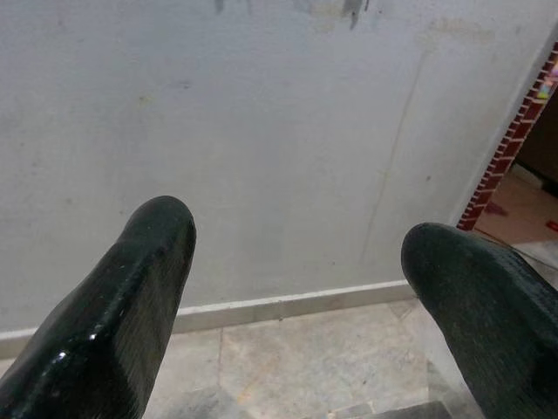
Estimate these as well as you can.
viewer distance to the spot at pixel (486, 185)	98.1 cm.
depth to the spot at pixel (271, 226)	88.8 cm.
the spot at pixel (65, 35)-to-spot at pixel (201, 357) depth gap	41.2 cm.
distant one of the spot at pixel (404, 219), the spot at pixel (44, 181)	The spot at pixel (404, 219).
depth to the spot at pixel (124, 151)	68.3 cm.
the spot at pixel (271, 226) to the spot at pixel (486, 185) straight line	61.4 cm.
